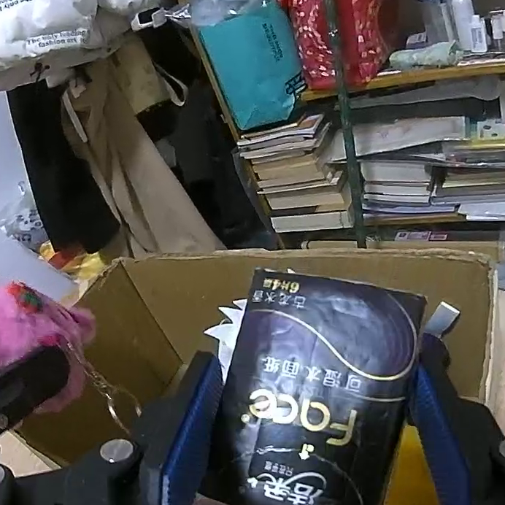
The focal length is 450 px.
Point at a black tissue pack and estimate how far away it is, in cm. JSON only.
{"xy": [311, 417], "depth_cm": 10.3}
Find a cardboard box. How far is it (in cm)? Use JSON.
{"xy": [153, 309], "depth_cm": 31.5}
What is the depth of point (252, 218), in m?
1.210
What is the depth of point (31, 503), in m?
0.062
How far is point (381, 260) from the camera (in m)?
0.220
